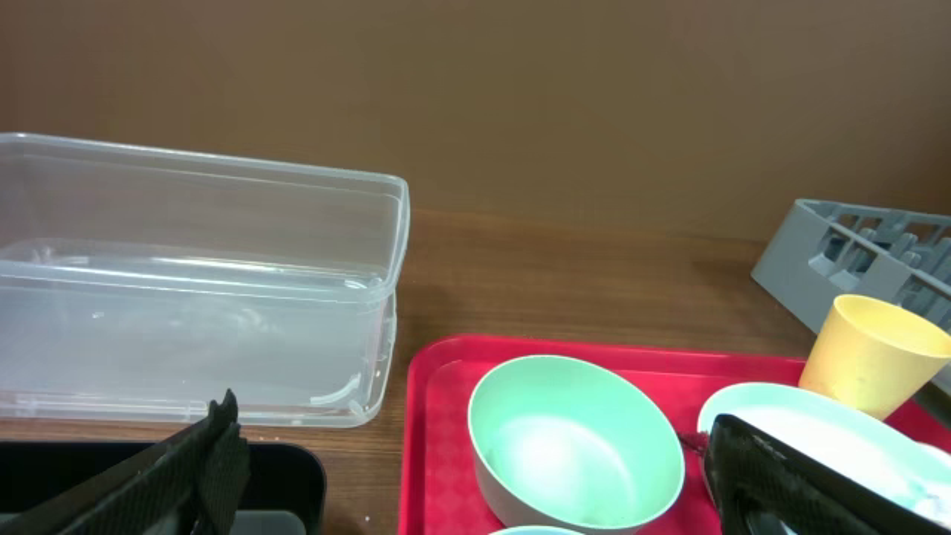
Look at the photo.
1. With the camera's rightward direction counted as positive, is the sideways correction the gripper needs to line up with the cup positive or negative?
positive
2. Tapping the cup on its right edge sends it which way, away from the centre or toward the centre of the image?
toward the centre
